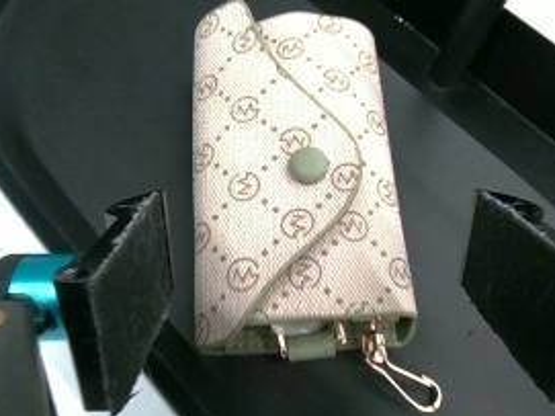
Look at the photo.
The true width of the green snap button at 308,160 is 1.0 cm.
The image puts the green snap button at 308,160 at a depth of 11.8 cm.
